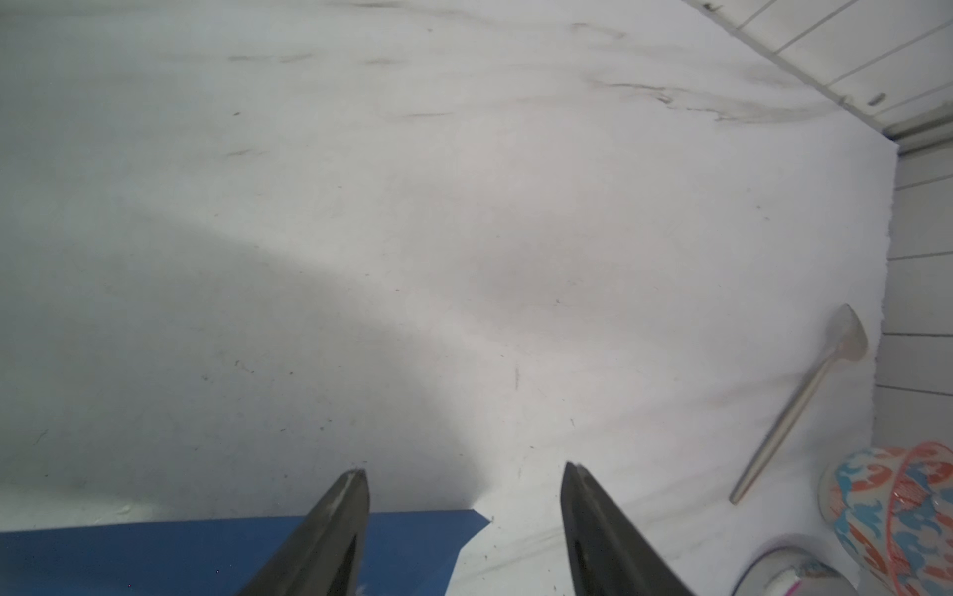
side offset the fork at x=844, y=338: 37 cm to the right.
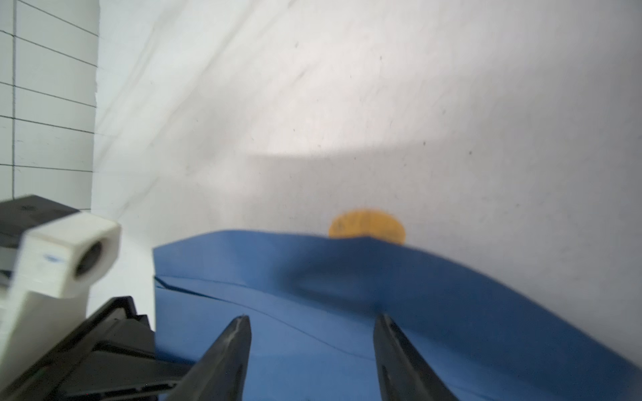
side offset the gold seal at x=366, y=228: 3 cm to the right.
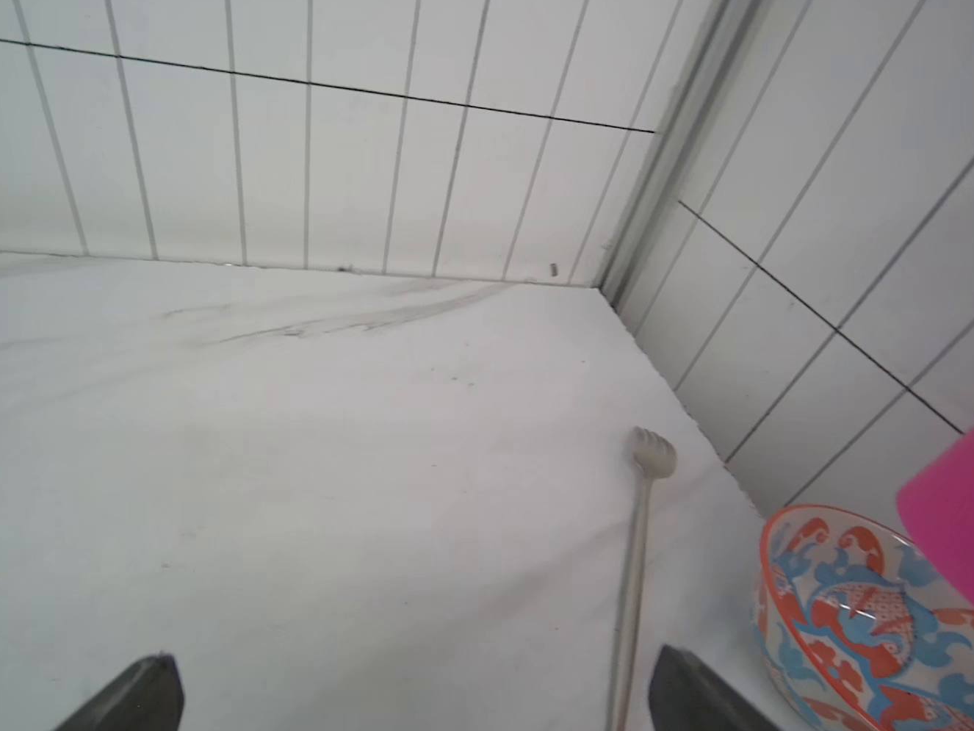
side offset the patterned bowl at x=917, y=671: 22 cm to the right.
